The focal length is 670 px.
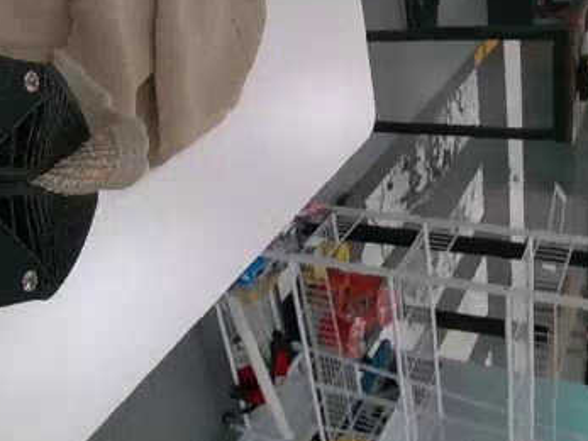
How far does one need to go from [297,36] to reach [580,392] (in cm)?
235.1

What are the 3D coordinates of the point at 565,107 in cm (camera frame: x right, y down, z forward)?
(77.7, -32.4, 186.7)

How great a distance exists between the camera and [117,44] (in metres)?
0.48

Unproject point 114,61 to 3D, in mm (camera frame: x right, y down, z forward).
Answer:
(-132, -117, 488)

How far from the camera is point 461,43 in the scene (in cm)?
412.5

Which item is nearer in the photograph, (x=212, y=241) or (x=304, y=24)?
(x=212, y=241)

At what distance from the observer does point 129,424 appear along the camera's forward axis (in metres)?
1.79

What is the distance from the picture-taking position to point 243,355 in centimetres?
204.7

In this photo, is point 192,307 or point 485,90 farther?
point 485,90

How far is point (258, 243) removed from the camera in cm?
73.6

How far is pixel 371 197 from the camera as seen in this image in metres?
3.10

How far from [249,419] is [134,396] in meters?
0.47

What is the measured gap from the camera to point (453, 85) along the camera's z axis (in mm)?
4040

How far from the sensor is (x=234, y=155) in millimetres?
682

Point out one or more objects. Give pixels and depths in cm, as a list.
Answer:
- towel (204,12): 56.5 cm

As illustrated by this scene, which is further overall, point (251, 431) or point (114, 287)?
point (251, 431)

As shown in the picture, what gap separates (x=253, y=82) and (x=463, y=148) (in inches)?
151.15

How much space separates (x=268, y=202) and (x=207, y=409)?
1.50 meters
